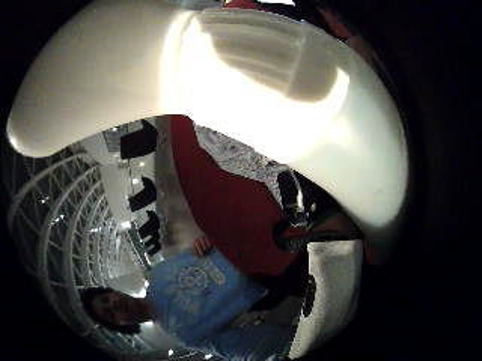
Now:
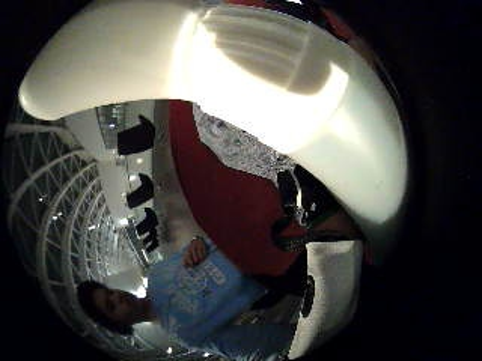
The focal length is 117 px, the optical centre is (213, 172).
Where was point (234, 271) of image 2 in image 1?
[234, 272]
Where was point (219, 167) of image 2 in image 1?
[217, 171]
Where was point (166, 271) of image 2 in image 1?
[167, 271]
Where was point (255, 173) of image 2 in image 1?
[251, 178]
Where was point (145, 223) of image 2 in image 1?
[147, 226]
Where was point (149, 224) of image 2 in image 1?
[152, 227]
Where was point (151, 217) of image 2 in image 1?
[153, 220]
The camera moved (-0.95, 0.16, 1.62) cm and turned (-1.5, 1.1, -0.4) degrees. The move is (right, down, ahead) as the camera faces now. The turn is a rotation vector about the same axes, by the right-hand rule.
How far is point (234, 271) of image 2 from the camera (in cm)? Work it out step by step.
Match in image 1: (234, 272)
Lens distortion: too large to triangulate
Depth by eye ~ 33.5 cm
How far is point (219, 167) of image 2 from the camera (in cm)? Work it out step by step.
Match in image 1: (217, 171)
Lens distortion: small
Corrected for the turn = (217, 171) rotated by (1.5, -1.1, 0.4) degrees = (215, 168)
Disparity in x = 215 - 219 = -4 px, too small to triangulate
Depth by eye ~ 26.7 cm
